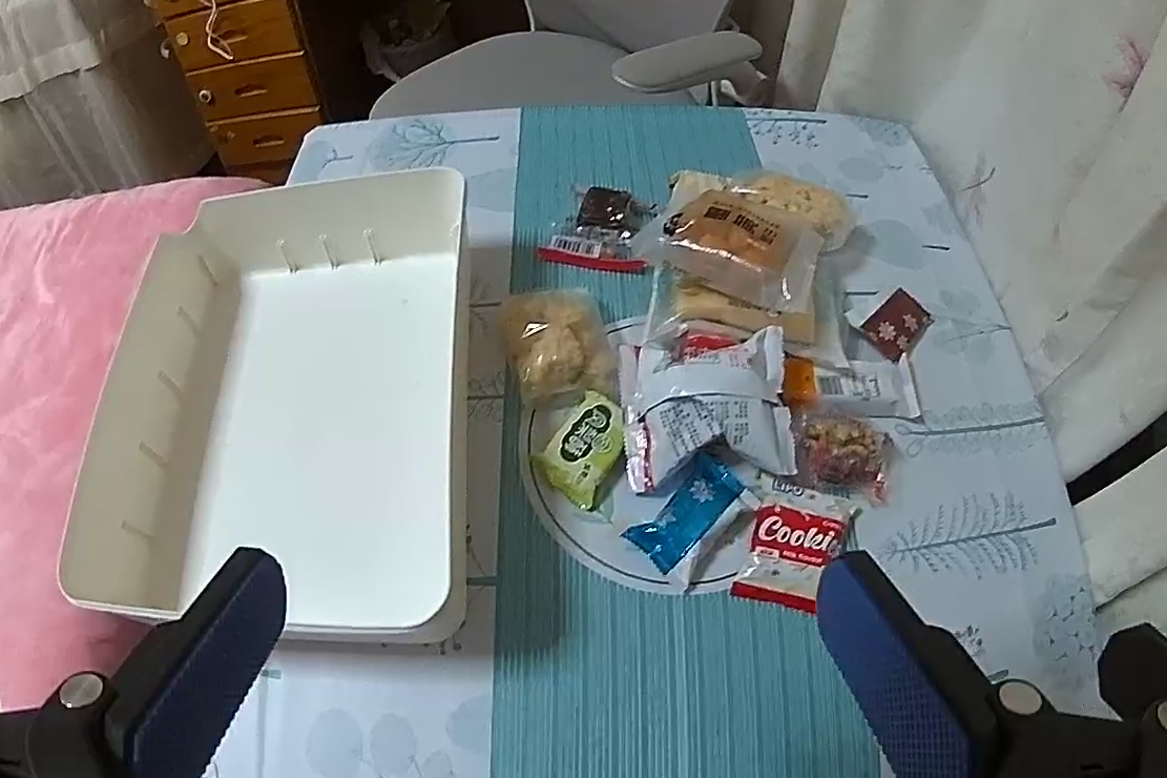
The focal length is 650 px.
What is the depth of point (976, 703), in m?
0.062
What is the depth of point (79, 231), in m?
0.737
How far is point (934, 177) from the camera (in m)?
0.558
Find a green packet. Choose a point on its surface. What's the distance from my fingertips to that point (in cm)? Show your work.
Where the fingertips would meet: pixel (540, 542), depth ≈ 13.1 cm
Green packet: pixel (584, 447), depth ≈ 39.7 cm
Ahead = object depth - fingertip depth = 39.7 - 13.1 = 26.6 cm
Right of the fingertips ≈ 2.6 cm
Down from the fingertips ≈ 1.0 cm
Total distance = √(ahead² + right² + down²) = √(26.6² + 2.6² + 1.0²) = 26.7 cm
